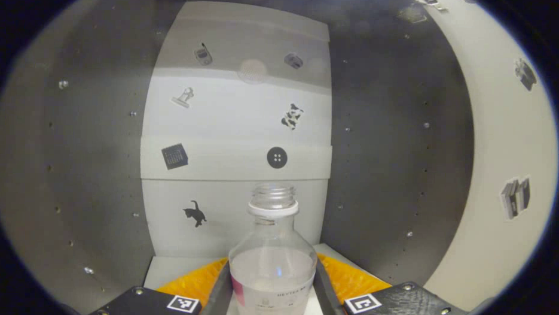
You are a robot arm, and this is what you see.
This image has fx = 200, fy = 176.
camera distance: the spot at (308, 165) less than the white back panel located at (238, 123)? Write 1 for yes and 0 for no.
0
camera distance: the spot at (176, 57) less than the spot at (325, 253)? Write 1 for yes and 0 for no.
1
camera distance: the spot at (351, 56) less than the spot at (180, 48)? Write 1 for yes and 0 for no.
0
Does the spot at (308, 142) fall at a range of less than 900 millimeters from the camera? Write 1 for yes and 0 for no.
1
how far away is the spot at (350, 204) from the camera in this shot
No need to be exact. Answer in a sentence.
The camera is 330 millimeters from the spot at (350, 204).
